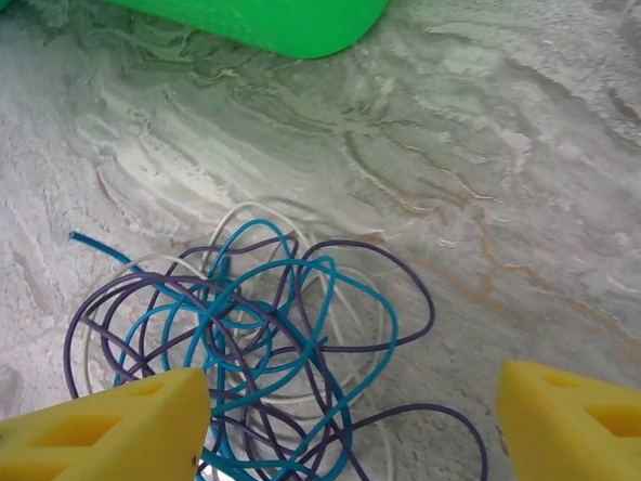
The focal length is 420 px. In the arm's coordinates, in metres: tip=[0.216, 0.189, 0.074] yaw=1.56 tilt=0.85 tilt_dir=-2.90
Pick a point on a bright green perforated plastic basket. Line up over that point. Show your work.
Bright green perforated plastic basket: at (292, 10)
Spot straight below the gripper: (400, 385)
Offset right in the picture ≈ -0.024 m
Offset up in the picture ≈ 0.134 m
Picture right, in the arm's axes = (cos(yaw), sin(yaw)) = (cos(1.56), sin(1.56)) = (0.011, 1.000)
Picture up, in the arm's axes = (-sin(yaw), cos(yaw)) = (-1.000, 0.011)
Move = offset right × picture right + offset up × picture up = -0.024 × (0.011, 1.000) + 0.134 × (-1.000, 0.011) = (-0.134, -0.023) m
Target = tip + move = (0.216, 0.189) + (-0.134, -0.023) = (0.082, 0.166) m
Length of the move = √((-0.134)² + (-0.023)²) = 0.136 m
Lined up already (within 0.02 m)? 0.136 ≥ 0.02, so no
